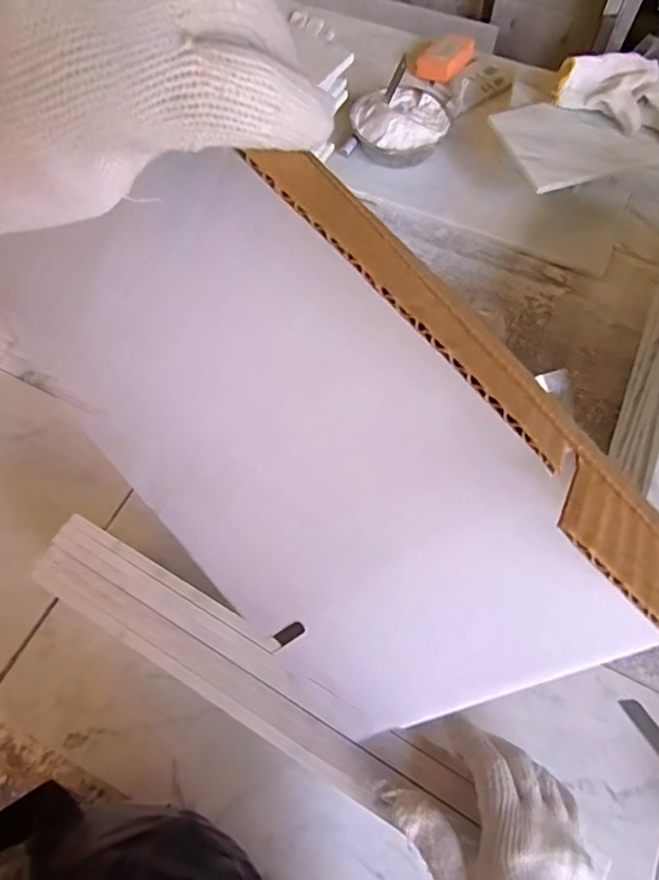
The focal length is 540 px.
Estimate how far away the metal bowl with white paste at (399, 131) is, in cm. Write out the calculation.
Endpoints: (350, 123), (451, 123)
Actual span: about 15.1 cm
Span in the image = 451 - 350 = 101 px
Depth = focal length * actual span / span in the image = 540 * 15.1 / 101 = 80.7 cm
